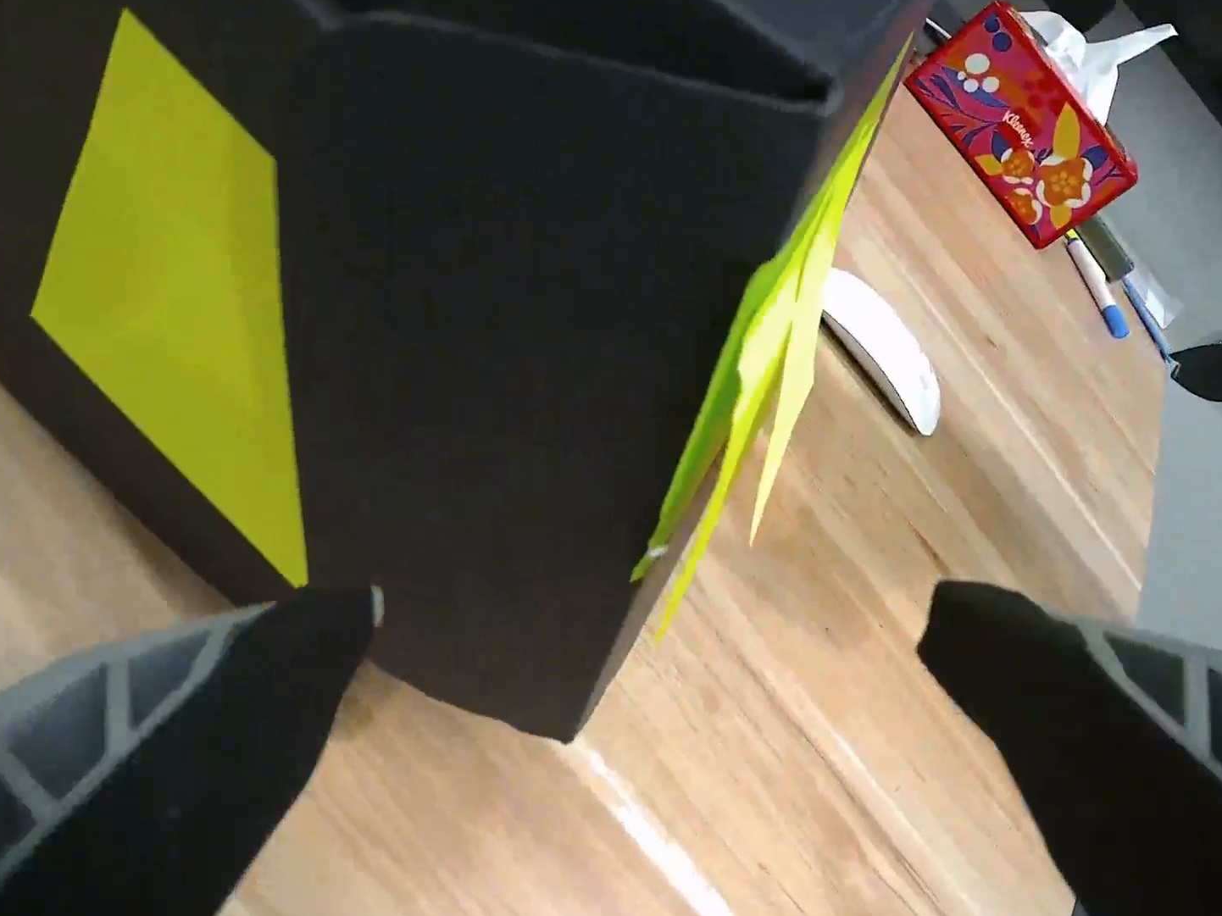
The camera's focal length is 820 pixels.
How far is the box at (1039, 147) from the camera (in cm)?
81.3
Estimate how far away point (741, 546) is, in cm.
32.6
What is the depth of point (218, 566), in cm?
18.4
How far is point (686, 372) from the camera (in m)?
0.104
